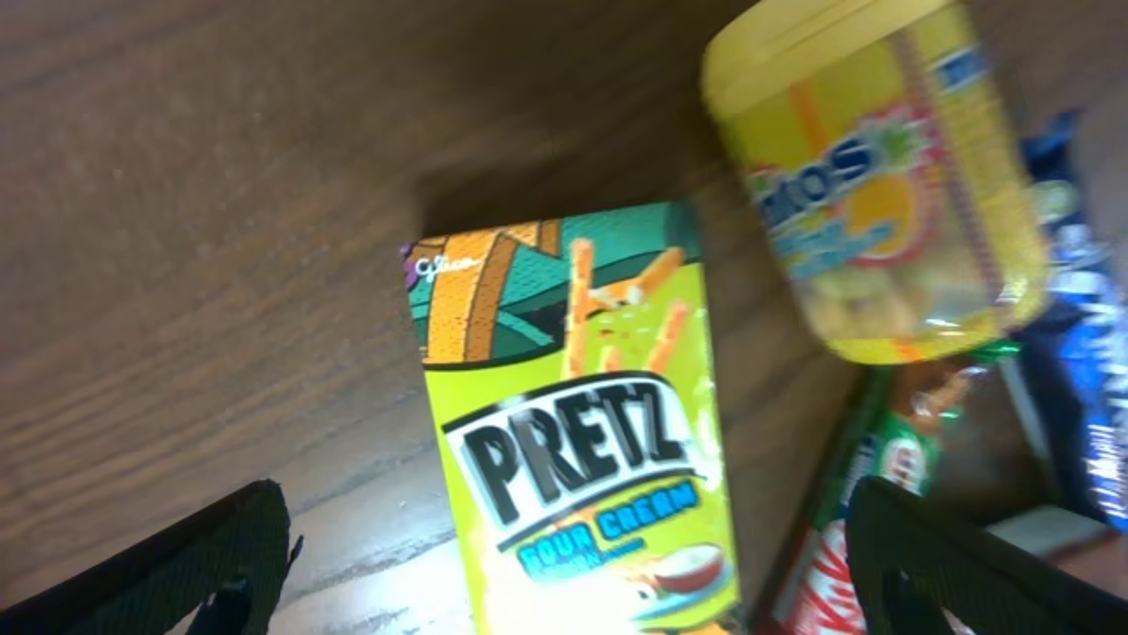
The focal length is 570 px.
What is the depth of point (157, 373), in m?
0.175
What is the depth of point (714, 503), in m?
0.159
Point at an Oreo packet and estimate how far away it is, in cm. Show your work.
Location: (1076, 344)
Edge pixels: (1071, 113), (1071, 508)
Size in pixels = 508 - 113 = 395 px
Physical size ≈ 12.7 cm
Depth = focal length · physical size / size in pixels = 570 · 12.7 / 395 = 18.3 cm
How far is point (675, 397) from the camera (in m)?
0.154
